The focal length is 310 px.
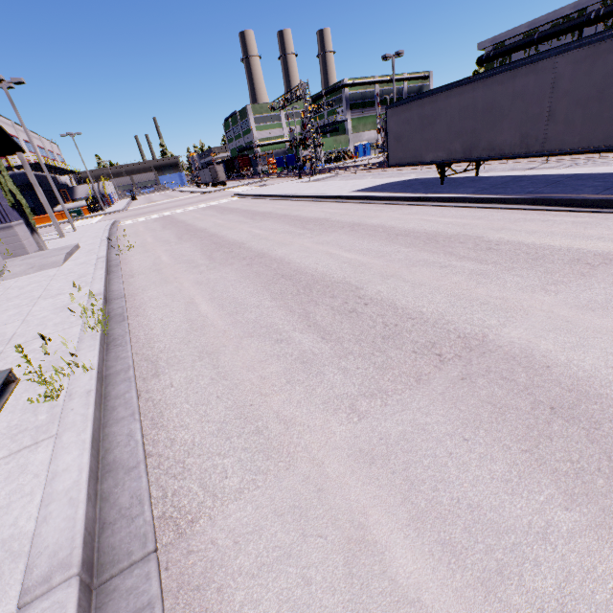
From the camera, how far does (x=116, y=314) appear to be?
6.68 m

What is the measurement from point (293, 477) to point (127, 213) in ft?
138

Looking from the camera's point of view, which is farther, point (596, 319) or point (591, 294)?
point (591, 294)

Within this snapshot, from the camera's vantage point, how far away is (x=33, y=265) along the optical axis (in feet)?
39.6

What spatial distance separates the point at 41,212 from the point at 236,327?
59678 millimetres

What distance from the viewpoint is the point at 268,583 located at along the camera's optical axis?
2.00 metres

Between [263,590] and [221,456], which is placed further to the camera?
[221,456]

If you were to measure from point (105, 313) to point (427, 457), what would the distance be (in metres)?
6.94

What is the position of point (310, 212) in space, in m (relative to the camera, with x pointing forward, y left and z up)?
(14.88, -0.21, 4.58)

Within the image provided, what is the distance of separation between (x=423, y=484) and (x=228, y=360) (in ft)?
9.69

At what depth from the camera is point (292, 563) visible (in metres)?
2.08

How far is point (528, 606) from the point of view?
5.61ft

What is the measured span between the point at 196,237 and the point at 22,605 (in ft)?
44.4

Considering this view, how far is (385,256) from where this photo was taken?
7336 millimetres

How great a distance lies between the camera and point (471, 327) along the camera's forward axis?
4168 millimetres

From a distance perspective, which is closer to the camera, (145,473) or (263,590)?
(263,590)

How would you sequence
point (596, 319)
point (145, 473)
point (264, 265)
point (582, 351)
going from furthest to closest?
point (264, 265) > point (596, 319) > point (582, 351) > point (145, 473)

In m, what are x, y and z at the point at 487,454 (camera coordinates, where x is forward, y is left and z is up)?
(2.53, -1.49, -1.22)

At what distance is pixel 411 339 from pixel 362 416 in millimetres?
1493

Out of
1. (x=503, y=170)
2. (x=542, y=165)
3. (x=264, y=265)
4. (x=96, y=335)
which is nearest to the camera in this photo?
(x=96, y=335)

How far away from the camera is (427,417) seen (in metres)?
2.97

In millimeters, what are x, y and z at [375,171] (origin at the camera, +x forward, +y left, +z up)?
(27031, -6124, 11868)

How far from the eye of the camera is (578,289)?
4.55m
